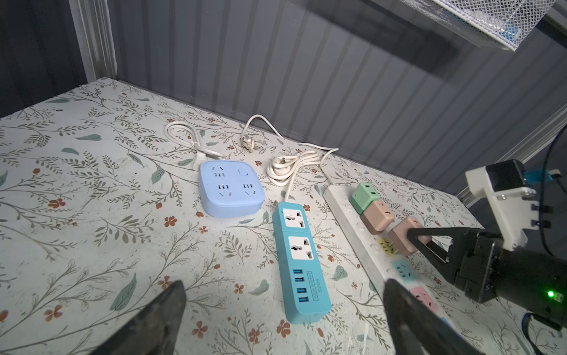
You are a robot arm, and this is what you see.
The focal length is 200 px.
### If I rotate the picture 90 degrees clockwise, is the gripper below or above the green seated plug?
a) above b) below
a

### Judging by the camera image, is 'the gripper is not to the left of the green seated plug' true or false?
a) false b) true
a

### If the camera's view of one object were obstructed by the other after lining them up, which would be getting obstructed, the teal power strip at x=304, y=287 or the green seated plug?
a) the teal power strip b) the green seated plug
b

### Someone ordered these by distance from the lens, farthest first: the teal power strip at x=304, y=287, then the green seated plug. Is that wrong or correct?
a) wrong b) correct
a

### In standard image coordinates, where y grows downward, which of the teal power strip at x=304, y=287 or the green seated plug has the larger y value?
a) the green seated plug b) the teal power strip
b

